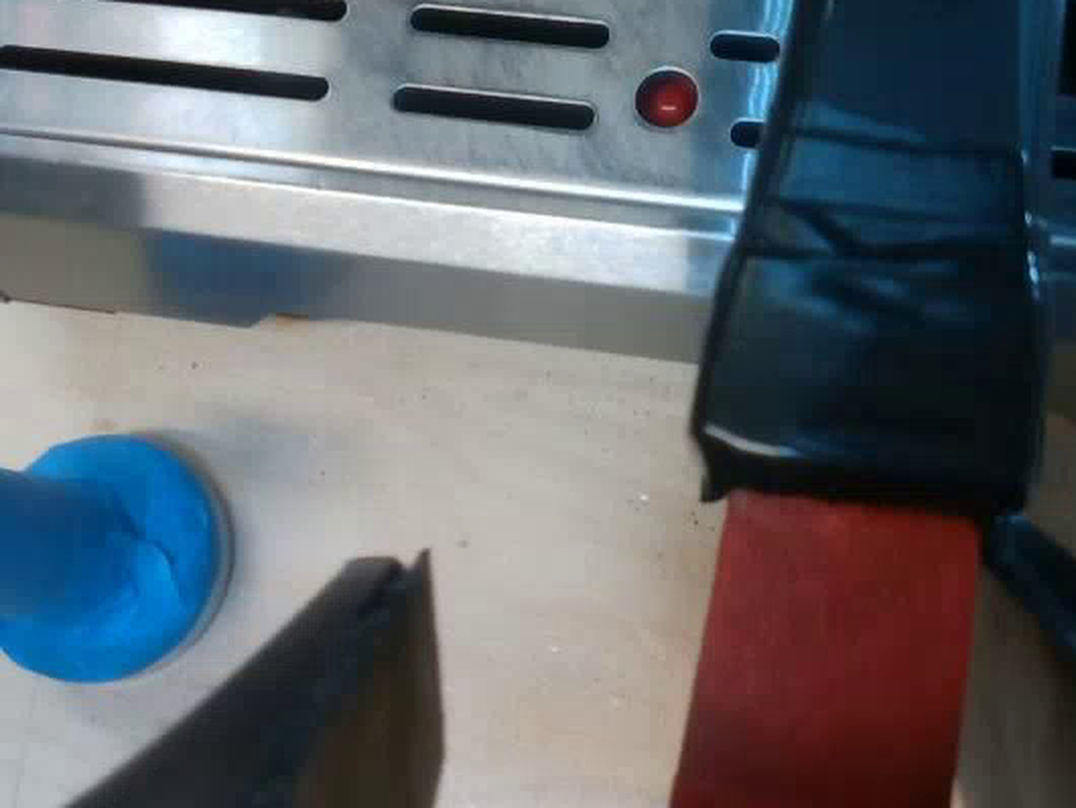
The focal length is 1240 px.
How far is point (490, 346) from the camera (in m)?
0.269
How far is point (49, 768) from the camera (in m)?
0.259
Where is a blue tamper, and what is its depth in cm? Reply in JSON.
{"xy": [102, 555], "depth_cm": 23.9}
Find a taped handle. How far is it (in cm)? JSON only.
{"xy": [894, 281], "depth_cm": 9.4}
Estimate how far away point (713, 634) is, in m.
0.093
